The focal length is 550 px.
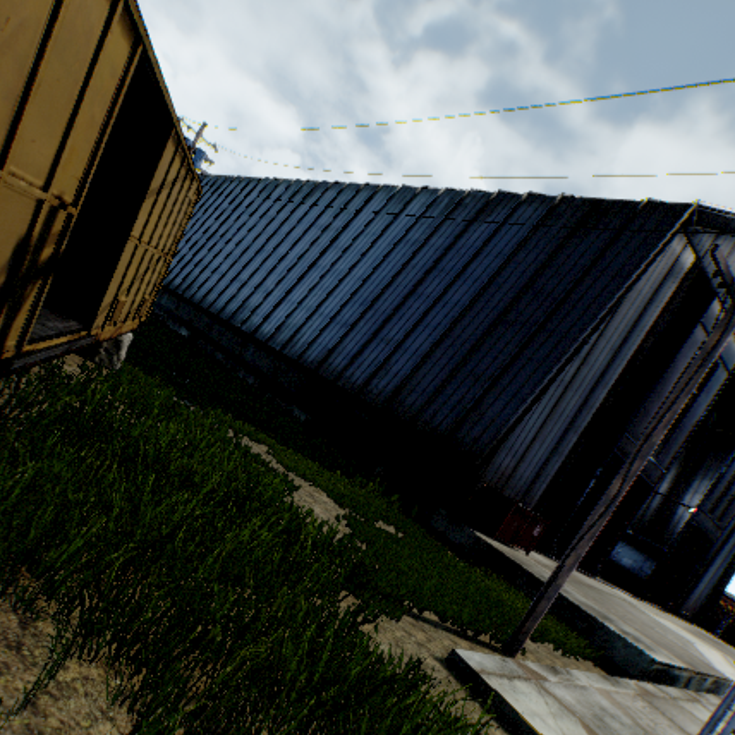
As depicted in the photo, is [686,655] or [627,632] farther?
[686,655]

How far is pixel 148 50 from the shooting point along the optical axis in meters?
5.29

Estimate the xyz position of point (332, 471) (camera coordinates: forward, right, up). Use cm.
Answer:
(1406, -96, -275)

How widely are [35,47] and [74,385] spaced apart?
4353 millimetres

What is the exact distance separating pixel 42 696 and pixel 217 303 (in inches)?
1152

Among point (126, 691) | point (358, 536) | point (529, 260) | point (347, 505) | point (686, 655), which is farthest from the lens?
point (529, 260)

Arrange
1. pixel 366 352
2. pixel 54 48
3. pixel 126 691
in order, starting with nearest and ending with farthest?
pixel 126 691, pixel 54 48, pixel 366 352

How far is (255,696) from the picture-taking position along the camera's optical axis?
10.1 feet

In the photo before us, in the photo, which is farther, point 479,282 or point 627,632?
point 479,282

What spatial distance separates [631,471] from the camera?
25.7ft

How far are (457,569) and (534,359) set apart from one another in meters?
7.80

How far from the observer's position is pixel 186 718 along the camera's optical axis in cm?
247

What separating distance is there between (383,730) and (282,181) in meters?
35.9

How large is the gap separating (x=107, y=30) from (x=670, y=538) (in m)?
40.0

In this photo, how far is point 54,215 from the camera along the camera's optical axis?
4786 mm

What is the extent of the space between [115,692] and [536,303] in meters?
17.1

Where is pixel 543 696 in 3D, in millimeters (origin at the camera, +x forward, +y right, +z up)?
(6221, 2042, -3856)

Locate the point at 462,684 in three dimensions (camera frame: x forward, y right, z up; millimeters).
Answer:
(5644, 1015, -3412)

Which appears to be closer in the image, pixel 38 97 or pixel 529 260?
pixel 38 97

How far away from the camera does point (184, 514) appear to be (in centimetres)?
465

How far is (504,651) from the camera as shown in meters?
7.60

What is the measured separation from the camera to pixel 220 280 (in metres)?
31.9

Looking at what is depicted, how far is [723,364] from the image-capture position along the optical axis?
2249cm
